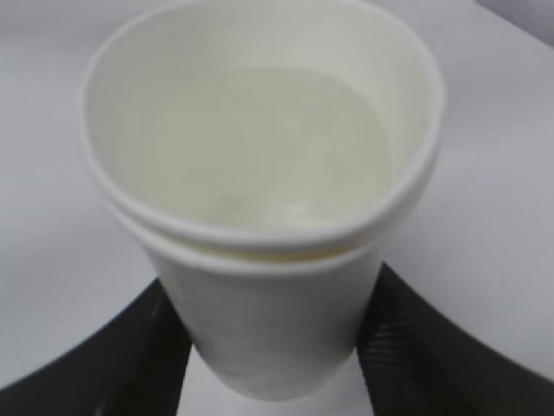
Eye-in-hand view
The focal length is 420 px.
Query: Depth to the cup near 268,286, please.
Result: approx. 0.067 m
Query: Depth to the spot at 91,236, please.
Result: approx. 0.221 m
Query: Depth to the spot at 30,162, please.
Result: approx. 0.255 m
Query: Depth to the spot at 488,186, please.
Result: approx. 0.239 m
